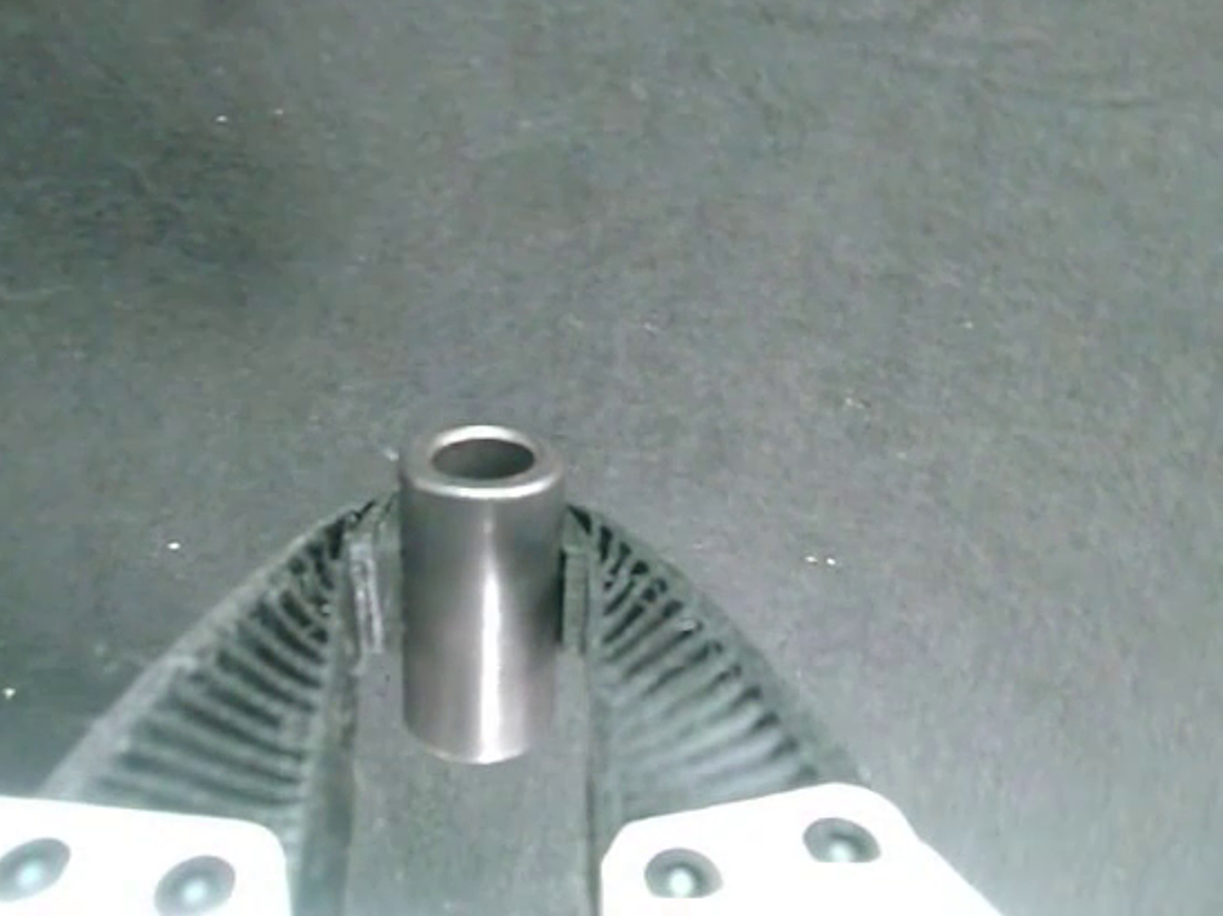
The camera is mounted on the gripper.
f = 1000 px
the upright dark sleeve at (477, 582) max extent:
4 centimetres.
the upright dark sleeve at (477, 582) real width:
2 centimetres.
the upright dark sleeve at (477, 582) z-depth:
12 centimetres.
